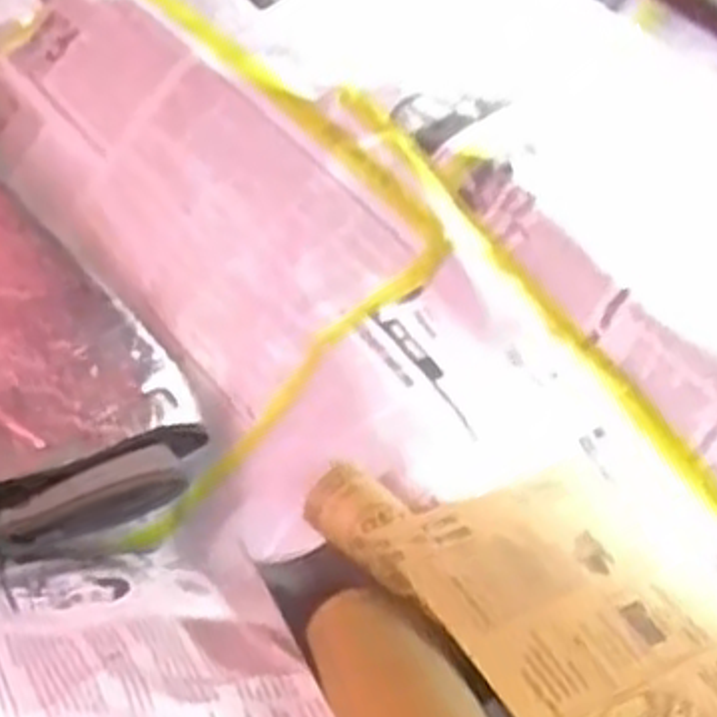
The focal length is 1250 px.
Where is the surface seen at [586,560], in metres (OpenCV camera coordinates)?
(0.117, 0.105, 0.665)

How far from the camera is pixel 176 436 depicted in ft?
2.67

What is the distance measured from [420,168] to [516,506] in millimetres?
262

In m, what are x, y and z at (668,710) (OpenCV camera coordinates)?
(0.145, 0.166, 0.604)

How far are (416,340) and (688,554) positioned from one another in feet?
0.74

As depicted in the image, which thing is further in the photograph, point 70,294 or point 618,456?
point 70,294

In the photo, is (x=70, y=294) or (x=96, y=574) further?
(x=70, y=294)

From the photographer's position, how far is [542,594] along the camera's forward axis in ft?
2.11

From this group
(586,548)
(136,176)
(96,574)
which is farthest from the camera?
(136,176)

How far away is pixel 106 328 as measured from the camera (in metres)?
0.88

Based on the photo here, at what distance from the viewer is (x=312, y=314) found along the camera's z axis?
0.86 meters

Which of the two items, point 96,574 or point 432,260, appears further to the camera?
point 432,260

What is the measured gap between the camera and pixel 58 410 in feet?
2.71

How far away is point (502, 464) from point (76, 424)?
27.3cm

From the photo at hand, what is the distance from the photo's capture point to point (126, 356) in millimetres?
867

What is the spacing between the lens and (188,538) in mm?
821

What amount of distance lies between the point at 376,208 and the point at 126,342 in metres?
0.20

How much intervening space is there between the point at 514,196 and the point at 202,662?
1.201 ft

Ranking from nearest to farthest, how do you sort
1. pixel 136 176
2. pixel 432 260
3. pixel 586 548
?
1. pixel 586 548
2. pixel 432 260
3. pixel 136 176

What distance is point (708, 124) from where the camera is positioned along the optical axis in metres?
0.88

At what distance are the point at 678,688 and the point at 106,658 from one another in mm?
283

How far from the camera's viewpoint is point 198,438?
821 mm

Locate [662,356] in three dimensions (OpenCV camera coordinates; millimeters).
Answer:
(173, 0, 756)
